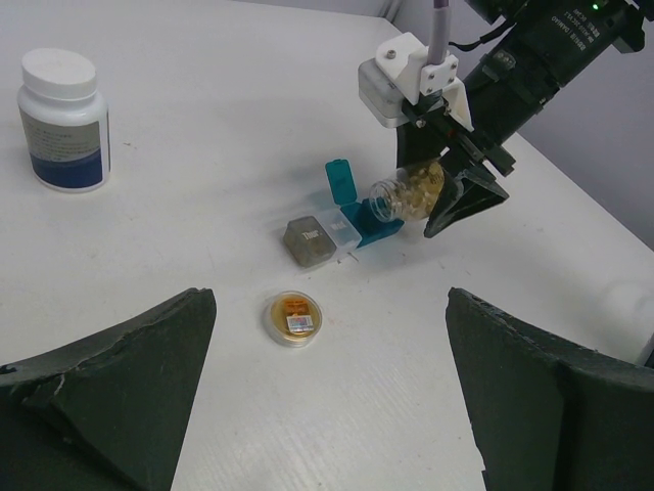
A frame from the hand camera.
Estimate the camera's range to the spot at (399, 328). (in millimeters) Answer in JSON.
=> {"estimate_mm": 324}
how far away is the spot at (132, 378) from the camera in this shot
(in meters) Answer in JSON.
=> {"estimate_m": 0.091}
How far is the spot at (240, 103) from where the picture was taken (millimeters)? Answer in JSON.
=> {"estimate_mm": 441}
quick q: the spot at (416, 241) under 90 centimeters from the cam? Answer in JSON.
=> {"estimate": true}
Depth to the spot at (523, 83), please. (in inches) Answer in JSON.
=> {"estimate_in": 10.8}
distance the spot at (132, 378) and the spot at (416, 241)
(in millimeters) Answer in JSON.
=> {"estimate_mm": 340}
